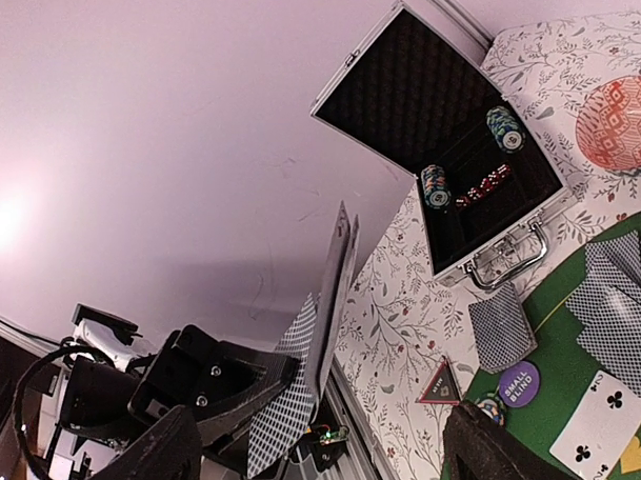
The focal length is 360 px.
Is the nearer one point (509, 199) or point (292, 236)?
point (509, 199)

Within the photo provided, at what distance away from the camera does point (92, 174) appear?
538 millimetres

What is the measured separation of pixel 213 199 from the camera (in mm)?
617

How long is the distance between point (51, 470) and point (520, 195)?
12.597 feet

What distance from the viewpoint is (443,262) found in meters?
0.437

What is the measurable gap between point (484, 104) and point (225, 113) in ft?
1.365

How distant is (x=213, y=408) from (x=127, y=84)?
555 mm

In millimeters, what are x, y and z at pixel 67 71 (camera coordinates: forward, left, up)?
(461, 431, 289)

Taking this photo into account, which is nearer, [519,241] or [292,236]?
[519,241]

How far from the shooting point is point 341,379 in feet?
1.827

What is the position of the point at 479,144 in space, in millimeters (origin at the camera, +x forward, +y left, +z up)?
(487, -237, 142)

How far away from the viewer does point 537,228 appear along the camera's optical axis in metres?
0.335

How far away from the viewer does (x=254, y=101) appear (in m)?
0.575

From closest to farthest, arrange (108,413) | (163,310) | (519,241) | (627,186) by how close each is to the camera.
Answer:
(108,413), (627,186), (519,241), (163,310)

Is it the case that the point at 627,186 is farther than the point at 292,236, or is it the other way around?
the point at 292,236

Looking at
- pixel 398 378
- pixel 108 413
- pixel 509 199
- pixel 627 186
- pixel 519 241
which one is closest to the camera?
pixel 108 413

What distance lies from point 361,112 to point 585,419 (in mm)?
464

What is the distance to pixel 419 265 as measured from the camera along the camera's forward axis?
52.3cm

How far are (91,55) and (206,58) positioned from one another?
20.7cm

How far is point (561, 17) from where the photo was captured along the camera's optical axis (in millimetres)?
422

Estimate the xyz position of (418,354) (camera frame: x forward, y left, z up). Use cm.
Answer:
(44.5, -12.9, -15.0)

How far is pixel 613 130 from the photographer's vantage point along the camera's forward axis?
286 millimetres

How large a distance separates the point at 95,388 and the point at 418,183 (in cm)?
50.7
